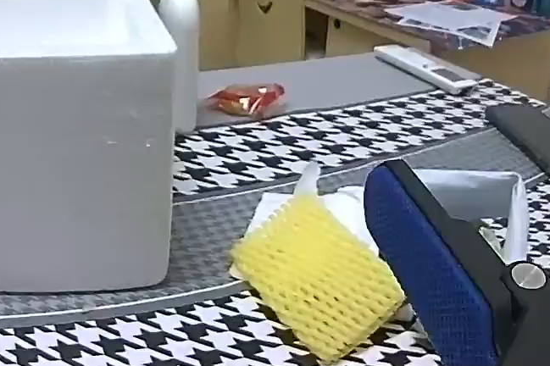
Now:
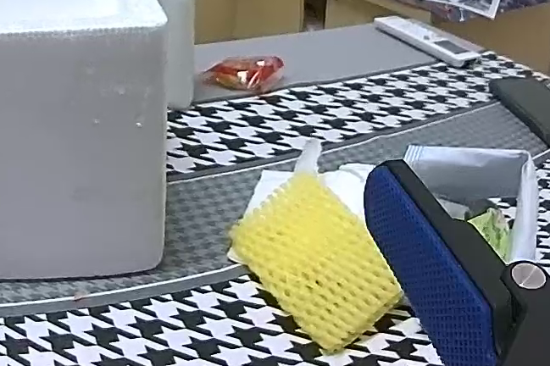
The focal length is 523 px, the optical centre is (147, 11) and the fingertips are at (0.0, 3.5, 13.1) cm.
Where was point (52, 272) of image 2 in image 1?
[61, 286]
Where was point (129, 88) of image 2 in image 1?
[139, 111]
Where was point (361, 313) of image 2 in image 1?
[357, 325]
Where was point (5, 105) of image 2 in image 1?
[19, 125]
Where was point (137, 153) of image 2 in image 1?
[145, 174]
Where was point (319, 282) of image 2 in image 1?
[317, 297]
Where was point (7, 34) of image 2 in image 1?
[24, 58]
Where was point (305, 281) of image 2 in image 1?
[304, 296]
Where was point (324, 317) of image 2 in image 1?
[321, 330]
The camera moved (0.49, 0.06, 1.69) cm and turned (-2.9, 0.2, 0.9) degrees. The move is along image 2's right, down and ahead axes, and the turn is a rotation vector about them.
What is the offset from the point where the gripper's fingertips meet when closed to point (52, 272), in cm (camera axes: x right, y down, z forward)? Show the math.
In image 1: (61, 286)
Lens distortion: too large to triangulate
Depth by eye ≈ 28.2 cm
Right of the camera ≈ -5.7 cm
Down from the camera ≈ 15.6 cm
From the fingertips = (right, down, depth) − fingertips = (-5.7, 15.6, 28.2) − (0.0, 3.5, 13.1) = (-5.7, 12.1, 15.1) cm
If I closed now, would that point be between the fingertips? no
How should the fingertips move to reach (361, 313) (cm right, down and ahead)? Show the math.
In image 1: (357, 325)
Lens distortion: too large to triangulate
Depth by eye ≈ 22.3 cm
Right of the camera ≈ 11.2 cm
Down from the camera ≈ 15.7 cm
From the fingertips = (right, down, depth) − fingertips = (11.2, 15.7, 22.3) − (0.0, 3.5, 13.1) = (11.2, 12.2, 9.2) cm
If I closed now, would that point be between the fingertips? no
